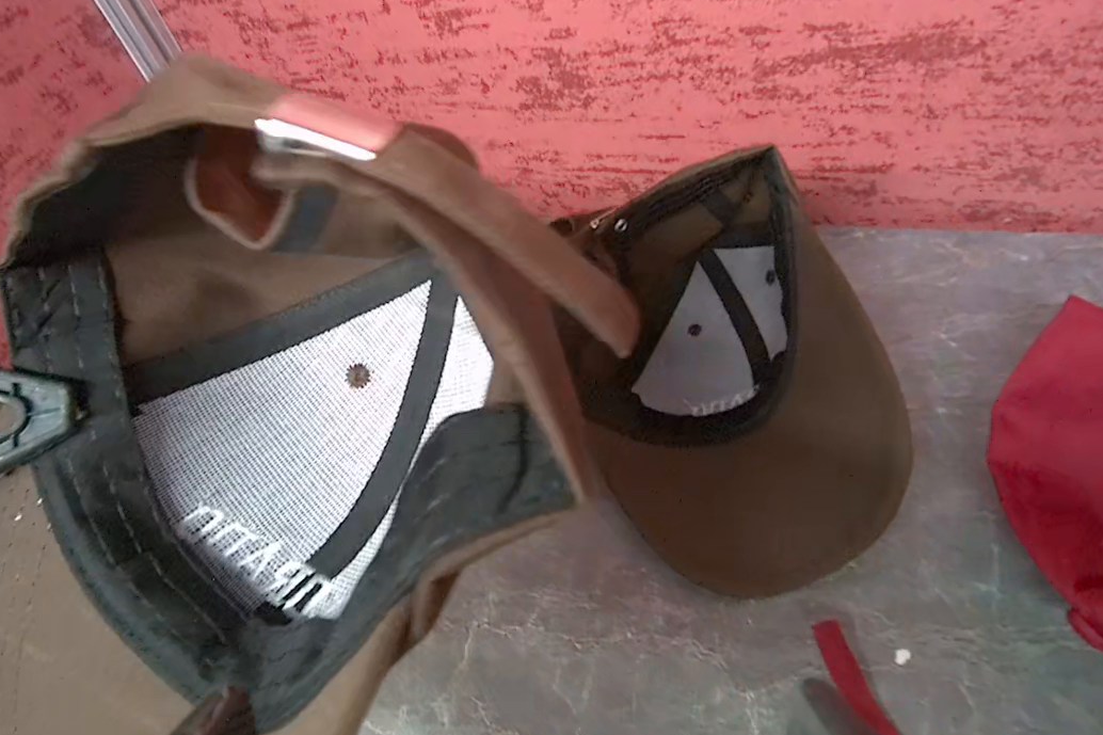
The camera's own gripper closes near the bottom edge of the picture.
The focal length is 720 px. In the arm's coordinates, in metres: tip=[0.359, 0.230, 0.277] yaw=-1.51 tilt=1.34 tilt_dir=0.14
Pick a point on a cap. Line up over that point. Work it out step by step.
Cap: at (746, 436)
Where the gripper would land: below the image
Offset right in the image ≈ 0.054 m
Offset up in the image ≈ 0.220 m
Image right, in the arm's axes = (cos(yaw), sin(yaw)) = (cos(-1.51), sin(-1.51)) = (0.061, -0.998)
Image up, in the arm's axes = (-sin(yaw), cos(yaw)) = (0.998, 0.061)
Move = offset right × image right + offset up × image up = 0.054 × (0.061, -0.998) + 0.220 × (0.998, 0.061) = (0.223, -0.040) m
Target = tip + move = (0.359, 0.230) + (0.223, -0.040) = (0.582, 0.190) m
Distance to move = √(0.223² + (-0.040)²) = 0.227 m
Lined up already (within 0.02 m)? 0.227 ≥ 0.02, so no
